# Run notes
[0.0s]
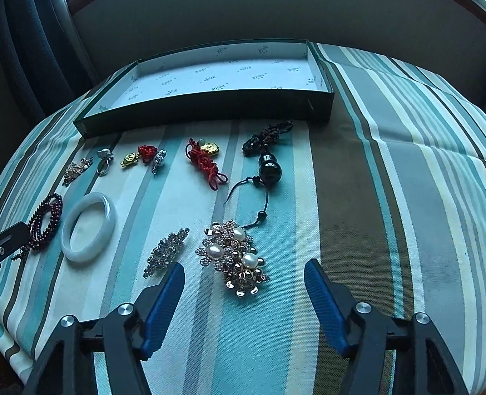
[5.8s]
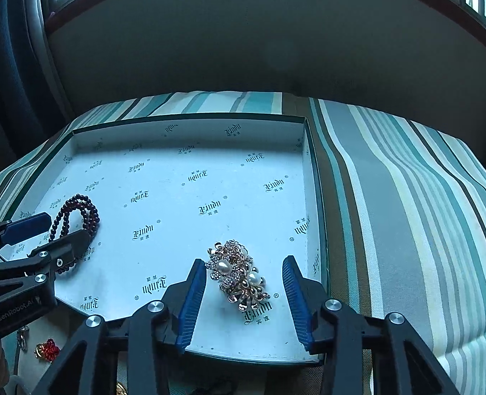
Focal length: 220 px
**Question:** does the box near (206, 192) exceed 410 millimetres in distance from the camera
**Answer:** no

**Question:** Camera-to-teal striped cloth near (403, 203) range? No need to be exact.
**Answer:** The camera is 176 millimetres from the teal striped cloth near (403, 203).

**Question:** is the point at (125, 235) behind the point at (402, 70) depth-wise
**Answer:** no

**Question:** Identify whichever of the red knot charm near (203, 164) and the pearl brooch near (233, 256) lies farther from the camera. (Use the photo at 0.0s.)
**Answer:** Probably the red knot charm.

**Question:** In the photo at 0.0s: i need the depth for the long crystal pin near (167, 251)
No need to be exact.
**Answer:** Depth: 136 millimetres.

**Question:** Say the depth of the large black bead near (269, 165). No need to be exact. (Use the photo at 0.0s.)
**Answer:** Around 159 millimetres.

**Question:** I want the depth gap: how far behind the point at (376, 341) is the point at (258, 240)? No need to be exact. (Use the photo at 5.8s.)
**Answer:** Around 99 millimetres deeper.

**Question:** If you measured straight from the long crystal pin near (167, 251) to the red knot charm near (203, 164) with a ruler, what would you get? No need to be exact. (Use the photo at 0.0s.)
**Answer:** That's roughly 76 millimetres.

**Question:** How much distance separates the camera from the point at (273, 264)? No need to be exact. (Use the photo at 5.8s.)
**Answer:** Roughly 144 millimetres.

